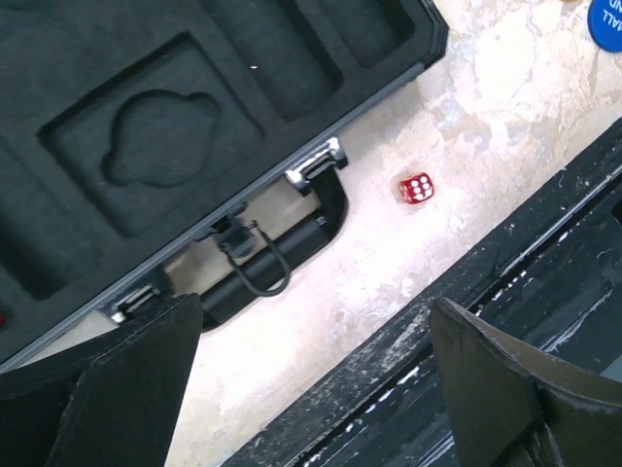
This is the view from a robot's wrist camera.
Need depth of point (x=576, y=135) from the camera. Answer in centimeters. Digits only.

30.8

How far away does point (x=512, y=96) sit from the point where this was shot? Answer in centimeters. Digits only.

29.7

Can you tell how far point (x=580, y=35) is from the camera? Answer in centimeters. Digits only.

29.9

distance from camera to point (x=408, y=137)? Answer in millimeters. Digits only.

290

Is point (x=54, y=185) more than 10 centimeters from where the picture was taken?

Yes.

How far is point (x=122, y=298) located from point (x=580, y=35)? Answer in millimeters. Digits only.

359

